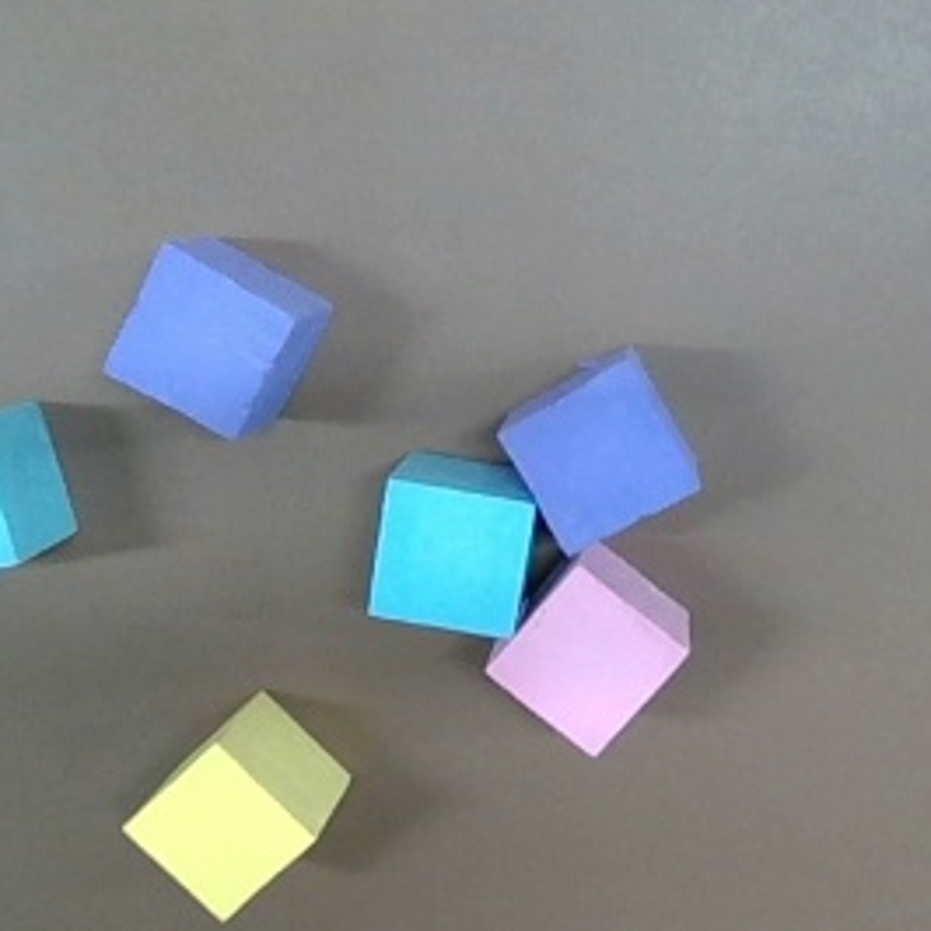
Is the 2 inches opening of the gripper wide enough for the light blue block at (456, 533)? (yes/no)
no
Quick check: is the yellow foam cube at (239, 813) less than 6 inches wide? (yes/no)
yes
If the robot picked up the light blue block at (456, 533), would it need to carry it left or right to reach the purple block at (596, 446)?
right
